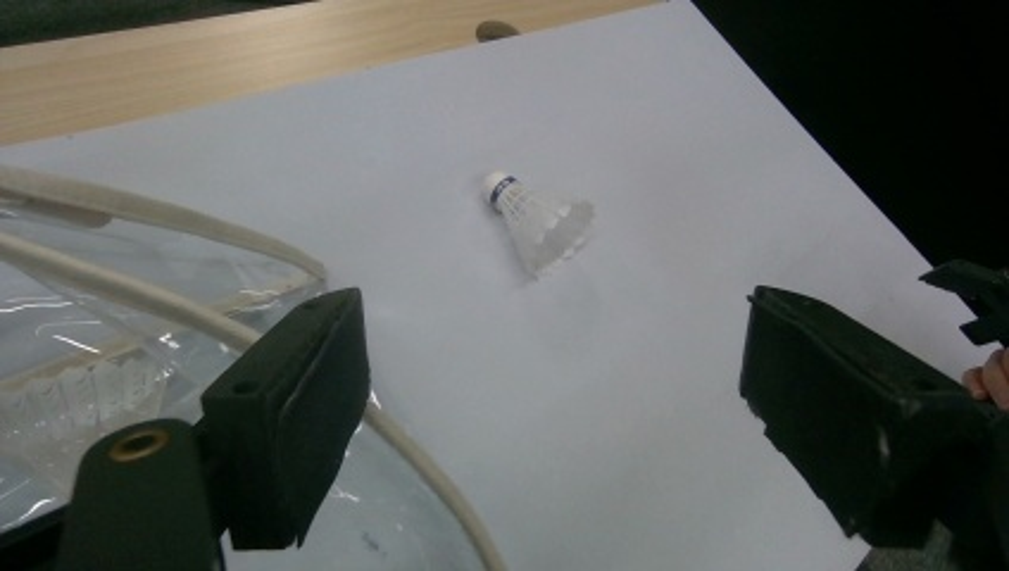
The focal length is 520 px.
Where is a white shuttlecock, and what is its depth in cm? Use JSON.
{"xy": [548, 220], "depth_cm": 33.3}
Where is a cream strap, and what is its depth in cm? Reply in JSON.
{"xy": [44, 189], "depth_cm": 15.7}
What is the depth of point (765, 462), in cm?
36.4
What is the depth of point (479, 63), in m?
0.446
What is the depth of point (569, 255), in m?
0.386
